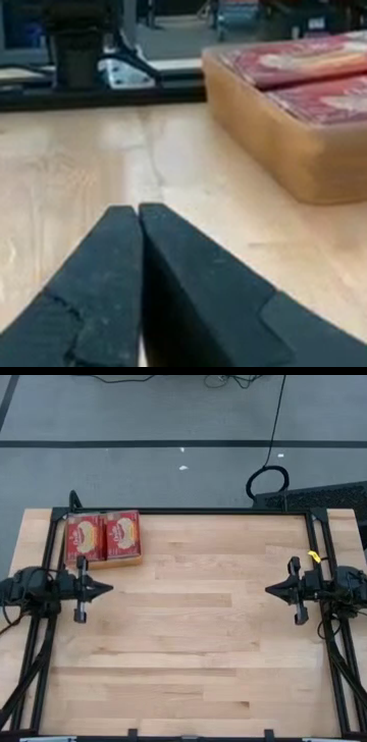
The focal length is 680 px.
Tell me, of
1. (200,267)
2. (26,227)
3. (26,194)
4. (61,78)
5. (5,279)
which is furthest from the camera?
(61,78)

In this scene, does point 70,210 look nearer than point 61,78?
Yes

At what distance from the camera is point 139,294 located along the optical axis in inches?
3.06

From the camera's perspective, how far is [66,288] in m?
0.074

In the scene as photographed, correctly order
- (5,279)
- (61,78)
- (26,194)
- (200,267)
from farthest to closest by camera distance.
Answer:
(61,78) → (26,194) → (5,279) → (200,267)

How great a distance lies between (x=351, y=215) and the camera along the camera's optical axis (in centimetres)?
52.1

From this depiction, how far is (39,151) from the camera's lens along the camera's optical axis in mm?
623

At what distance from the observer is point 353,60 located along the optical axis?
2.078 feet

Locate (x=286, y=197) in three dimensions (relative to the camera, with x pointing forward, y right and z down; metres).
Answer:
(0.544, 0.076, 0.010)

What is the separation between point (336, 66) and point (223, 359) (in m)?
0.584

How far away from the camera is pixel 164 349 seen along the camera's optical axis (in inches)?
3.46

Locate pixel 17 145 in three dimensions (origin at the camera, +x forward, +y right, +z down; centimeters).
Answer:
(63.3, -16.0, -3.6)

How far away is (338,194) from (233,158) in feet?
0.373

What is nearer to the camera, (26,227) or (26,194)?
(26,227)

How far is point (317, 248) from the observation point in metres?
0.476

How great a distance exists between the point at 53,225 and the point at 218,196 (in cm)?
13.4

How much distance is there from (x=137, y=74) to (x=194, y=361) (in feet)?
2.346

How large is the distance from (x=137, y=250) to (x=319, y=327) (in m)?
0.026

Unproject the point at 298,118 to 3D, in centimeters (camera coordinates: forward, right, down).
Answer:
(52.2, 8.3, -5.0)

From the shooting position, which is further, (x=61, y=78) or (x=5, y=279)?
(x=61, y=78)

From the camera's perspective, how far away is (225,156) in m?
0.619

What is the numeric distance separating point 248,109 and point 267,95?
33 millimetres

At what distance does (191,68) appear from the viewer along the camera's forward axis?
33.07 inches
